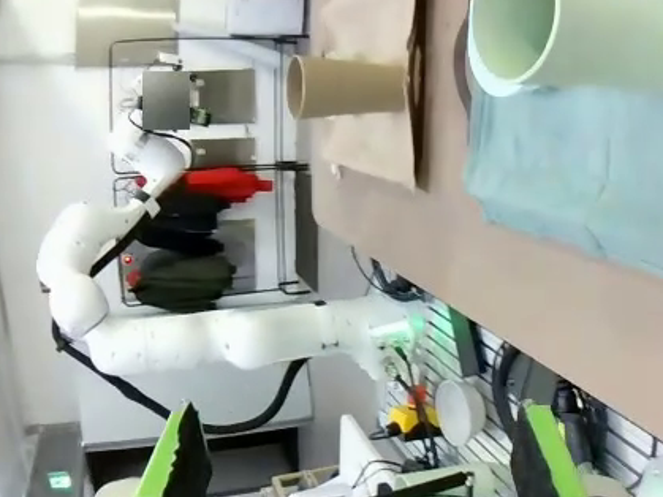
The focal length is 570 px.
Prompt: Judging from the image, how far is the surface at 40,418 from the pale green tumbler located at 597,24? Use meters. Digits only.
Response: 4.93

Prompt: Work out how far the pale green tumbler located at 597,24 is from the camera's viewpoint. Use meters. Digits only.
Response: 0.27

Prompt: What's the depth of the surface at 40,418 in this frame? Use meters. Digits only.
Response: 4.20

